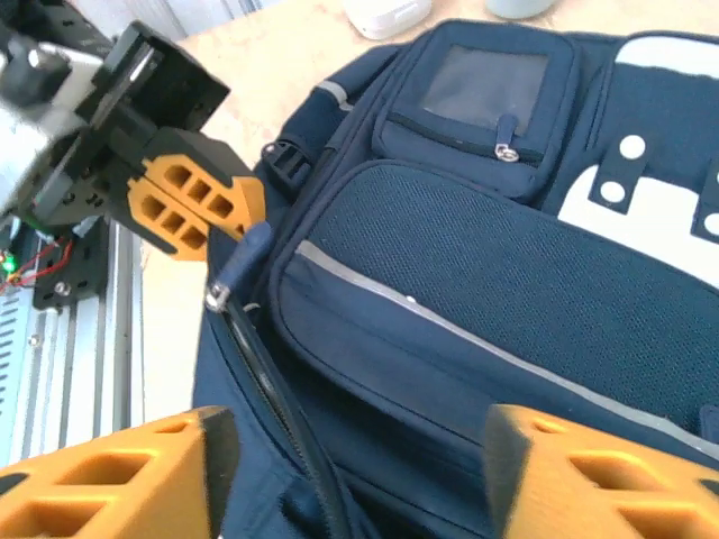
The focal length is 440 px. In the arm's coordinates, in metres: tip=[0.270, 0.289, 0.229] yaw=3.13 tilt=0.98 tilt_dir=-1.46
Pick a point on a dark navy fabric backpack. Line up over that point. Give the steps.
Dark navy fabric backpack: pixel (455, 145)
Where the gripper would land: (423, 489)
Error right in the image ~ 0.042 m
Error up in the image ~ 0.212 m
Image right, in the arm's axes = (cos(yaw), sin(yaw)) = (cos(3.13), sin(3.13)) = (-1.000, 0.012)
Image up, in the arm's axes = (-sin(yaw), cos(yaw)) = (-0.012, -1.000)
Move = error right * image right + error up * image up = 0.042 * (-1.000, 0.012) + 0.212 * (-0.012, -1.000) = (-0.045, -0.211) m
New position = tip + move = (0.270, 0.289) + (-0.045, -0.211) = (0.225, 0.078) m
Length of the move = sqrt((-0.045)**2 + (-0.211)**2) = 0.216 m
Lined up before the move (within 0.02 m)? 0.216 >= 0.02, so no
